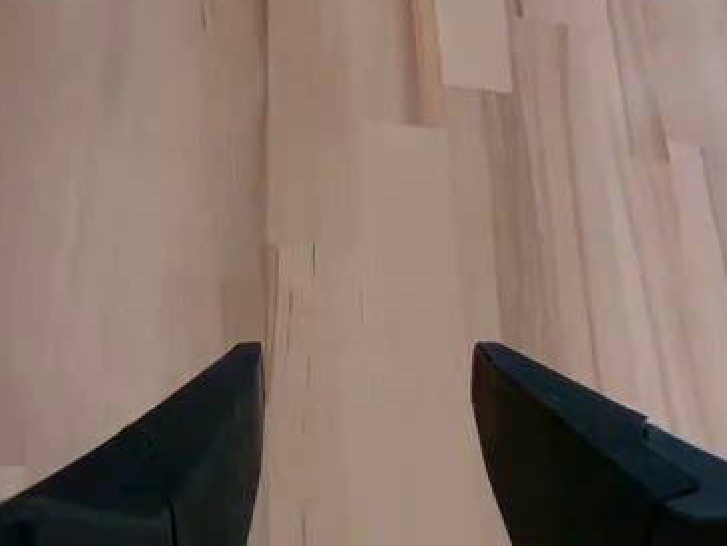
Prompt: How much farther from the viewer is the spot at pixel (512, 152) than the spot at pixel (12, 389) in millimeters? Digits only.
Response: 106

Prompt: Less than 130mm between the lens and the spot at pixel (530, 545)?
Response: Yep.

Prompt: In this photo, does the spot at pixel (216, 242) lie less than 500mm from the point the shot was taken from?
Response: Yep.

Prompt: Tell me how far it is between the spot at pixel (216, 242) and the spot at pixel (48, 18). Answer in millimeters. Digits only.
Response: 127

Prompt: the depth at the spot at pixel (48, 18) in millimeters? Digits only.
Response: 275

